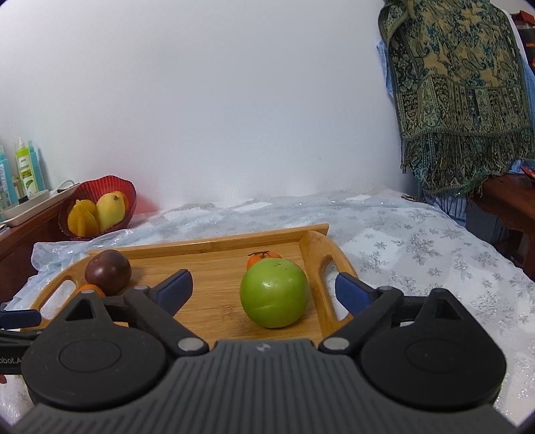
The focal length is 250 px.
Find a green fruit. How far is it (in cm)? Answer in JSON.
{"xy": [274, 288], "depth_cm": 18.3}
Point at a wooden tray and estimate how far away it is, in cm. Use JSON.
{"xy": [212, 314], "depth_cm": 22.6}
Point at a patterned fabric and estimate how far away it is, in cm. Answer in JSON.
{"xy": [457, 75], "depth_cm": 42.9}
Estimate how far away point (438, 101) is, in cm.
42.1
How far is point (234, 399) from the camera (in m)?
0.039
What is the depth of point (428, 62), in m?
0.413
